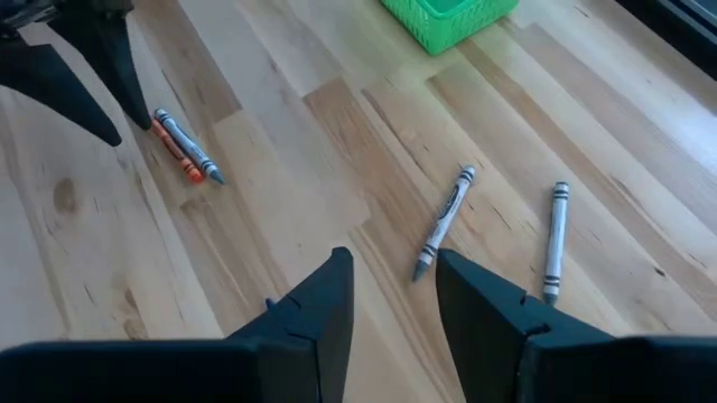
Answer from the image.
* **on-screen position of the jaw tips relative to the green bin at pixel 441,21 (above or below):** Below.
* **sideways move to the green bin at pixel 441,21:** Right by 0.04 metres.
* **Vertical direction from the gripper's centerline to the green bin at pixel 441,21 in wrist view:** Up.
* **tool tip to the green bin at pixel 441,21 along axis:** 0.19 metres.
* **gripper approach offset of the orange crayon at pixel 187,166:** 0.17 metres.
